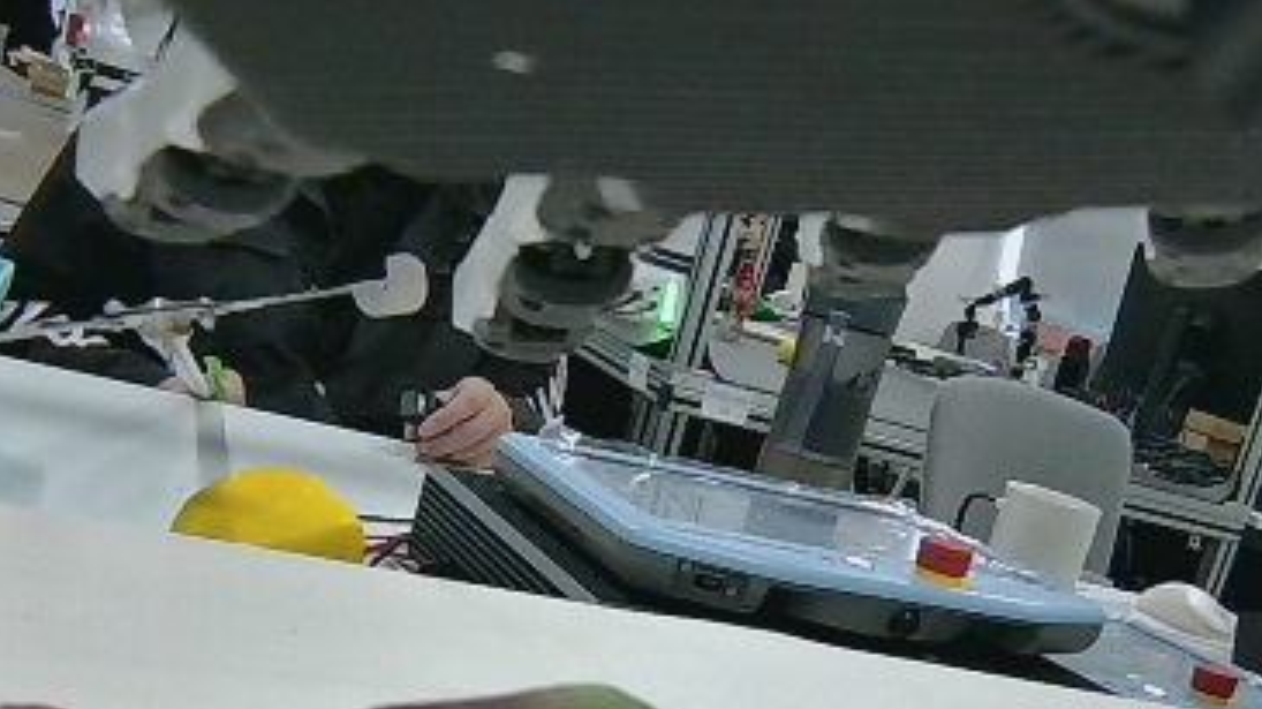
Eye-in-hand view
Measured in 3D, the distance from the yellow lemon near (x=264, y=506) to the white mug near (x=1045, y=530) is 78.8 cm.
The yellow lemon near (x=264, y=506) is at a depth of 72.9 cm.
